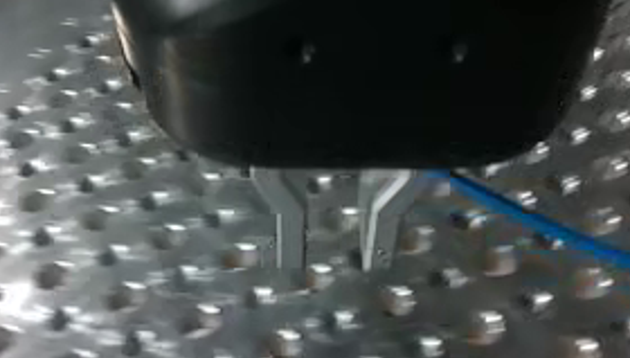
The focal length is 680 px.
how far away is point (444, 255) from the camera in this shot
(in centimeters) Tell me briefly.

Point (444, 255) is at a depth of 16.7 cm.

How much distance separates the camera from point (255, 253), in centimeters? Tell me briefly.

The distance between the lens and point (255, 253) is 16.9 cm.

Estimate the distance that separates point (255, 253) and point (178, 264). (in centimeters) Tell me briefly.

Point (178, 264) lies at a distance from point (255, 253) of about 1.9 cm.

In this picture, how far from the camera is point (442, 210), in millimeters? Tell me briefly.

In camera coordinates, point (442, 210) has a depth of 177 mm.

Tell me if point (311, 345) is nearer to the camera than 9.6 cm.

no

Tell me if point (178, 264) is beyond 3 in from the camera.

yes

